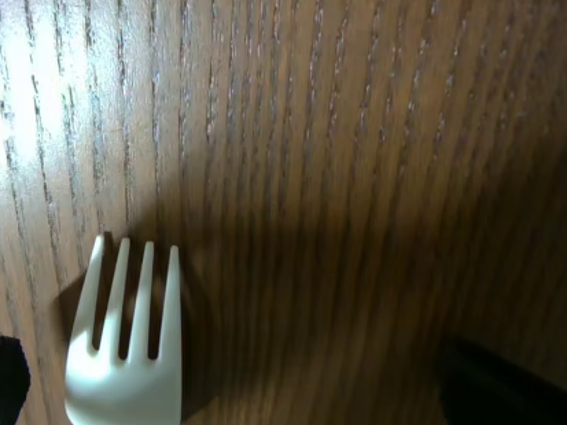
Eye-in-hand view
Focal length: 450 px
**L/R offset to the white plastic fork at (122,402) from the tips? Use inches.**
left: 0.8

